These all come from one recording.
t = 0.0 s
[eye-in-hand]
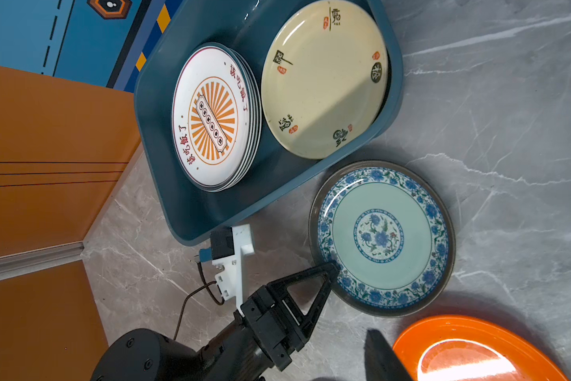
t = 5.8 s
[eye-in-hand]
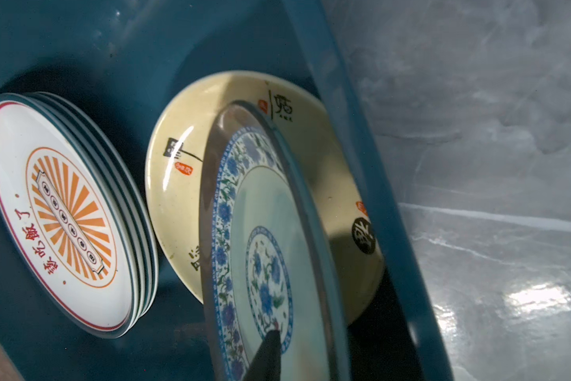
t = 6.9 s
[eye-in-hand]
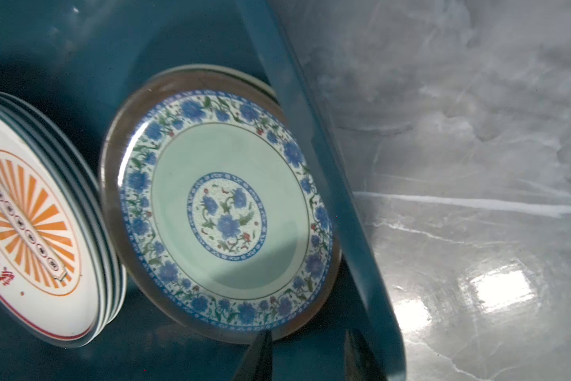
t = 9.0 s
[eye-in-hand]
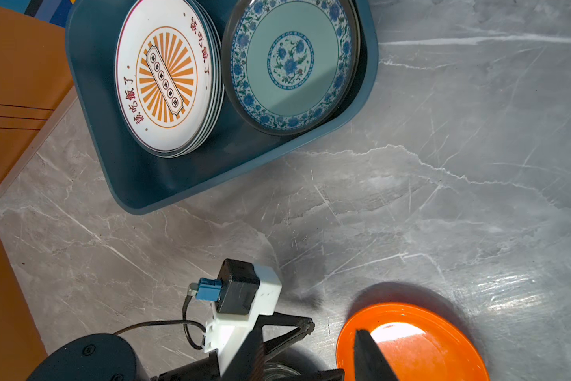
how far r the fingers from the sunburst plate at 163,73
~35.2 centimeters.
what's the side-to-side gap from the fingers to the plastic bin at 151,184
Left by 21.3 centimeters.
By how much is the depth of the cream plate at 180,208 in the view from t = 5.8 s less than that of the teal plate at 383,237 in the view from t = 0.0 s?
11.1 centimeters.
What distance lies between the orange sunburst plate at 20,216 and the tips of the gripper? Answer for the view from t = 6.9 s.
~24.3 centimeters.
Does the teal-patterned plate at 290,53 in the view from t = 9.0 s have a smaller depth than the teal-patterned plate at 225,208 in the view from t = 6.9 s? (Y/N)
N.
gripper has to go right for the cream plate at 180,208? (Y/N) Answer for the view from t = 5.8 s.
N.
